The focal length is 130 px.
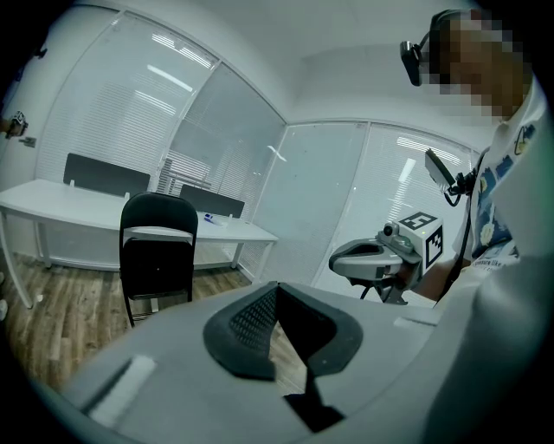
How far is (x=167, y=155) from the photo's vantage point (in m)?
0.882

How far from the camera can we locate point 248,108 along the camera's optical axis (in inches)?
48.77

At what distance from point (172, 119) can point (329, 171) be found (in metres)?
1.591

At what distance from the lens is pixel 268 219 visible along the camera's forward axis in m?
1.703

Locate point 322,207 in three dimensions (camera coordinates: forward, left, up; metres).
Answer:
(1.295, -0.495, 0.131)

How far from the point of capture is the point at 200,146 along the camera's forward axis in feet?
3.499

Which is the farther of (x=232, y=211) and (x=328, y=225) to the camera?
(x=232, y=211)

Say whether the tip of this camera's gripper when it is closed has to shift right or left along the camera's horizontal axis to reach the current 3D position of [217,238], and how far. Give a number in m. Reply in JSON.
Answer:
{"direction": "left", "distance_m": 0.418}

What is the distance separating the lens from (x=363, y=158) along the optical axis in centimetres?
108.7

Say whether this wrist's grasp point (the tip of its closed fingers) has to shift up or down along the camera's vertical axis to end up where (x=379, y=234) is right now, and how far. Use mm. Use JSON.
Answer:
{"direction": "up", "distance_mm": 25}

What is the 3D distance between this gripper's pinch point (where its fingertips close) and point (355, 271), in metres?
0.135

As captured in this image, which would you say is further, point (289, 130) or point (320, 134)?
point (289, 130)

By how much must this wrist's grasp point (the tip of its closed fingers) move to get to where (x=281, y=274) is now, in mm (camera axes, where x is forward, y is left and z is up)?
(1353, -78, -582)

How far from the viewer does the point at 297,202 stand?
4.856 feet

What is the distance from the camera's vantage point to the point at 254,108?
1.289 m

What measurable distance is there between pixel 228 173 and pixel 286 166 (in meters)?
0.756

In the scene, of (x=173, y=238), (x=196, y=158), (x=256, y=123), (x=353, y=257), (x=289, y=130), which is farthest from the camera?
(x=289, y=130)

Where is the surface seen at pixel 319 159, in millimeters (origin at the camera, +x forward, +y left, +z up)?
(1375, -521, 693)

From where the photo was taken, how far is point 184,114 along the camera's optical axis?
0.831m

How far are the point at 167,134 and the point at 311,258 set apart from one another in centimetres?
178.2

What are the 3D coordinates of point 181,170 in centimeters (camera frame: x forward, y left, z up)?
(101.8, 86.3, 46.4)

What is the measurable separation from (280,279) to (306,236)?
60.2 cm

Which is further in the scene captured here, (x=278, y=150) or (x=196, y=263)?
(x=278, y=150)

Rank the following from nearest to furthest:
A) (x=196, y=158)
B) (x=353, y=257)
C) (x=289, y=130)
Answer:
(x=353, y=257) → (x=196, y=158) → (x=289, y=130)

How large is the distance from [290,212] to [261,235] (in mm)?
430

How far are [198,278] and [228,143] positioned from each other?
1565 millimetres

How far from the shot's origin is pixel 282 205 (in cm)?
160.0
